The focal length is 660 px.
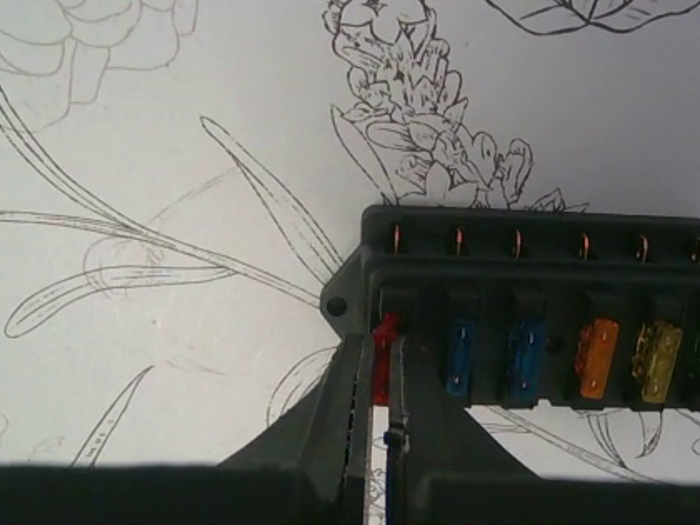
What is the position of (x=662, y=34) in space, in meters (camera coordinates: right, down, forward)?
(0.077, -0.057, 0.157)

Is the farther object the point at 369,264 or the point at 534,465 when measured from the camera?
the point at 534,465

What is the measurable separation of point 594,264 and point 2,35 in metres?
0.152

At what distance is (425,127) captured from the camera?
16.6cm

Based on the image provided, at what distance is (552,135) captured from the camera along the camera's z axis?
16.6cm

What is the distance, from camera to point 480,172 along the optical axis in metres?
0.170

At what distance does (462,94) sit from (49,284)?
12.1cm

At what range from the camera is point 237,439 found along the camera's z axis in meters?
0.198

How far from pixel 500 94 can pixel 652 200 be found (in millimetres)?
51

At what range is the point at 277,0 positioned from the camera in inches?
6.18

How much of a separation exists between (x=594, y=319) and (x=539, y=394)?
0.023m

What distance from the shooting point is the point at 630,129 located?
165 millimetres

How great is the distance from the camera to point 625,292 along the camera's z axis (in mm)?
149

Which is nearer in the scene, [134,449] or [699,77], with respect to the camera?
[699,77]

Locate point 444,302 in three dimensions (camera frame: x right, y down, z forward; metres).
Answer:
(0.022, 0.009, 0.149)

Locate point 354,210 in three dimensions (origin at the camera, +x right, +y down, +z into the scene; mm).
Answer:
(1, -14, 174)

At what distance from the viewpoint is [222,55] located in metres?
0.161

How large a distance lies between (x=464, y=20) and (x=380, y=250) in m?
0.059

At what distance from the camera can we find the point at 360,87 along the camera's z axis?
0.535 feet
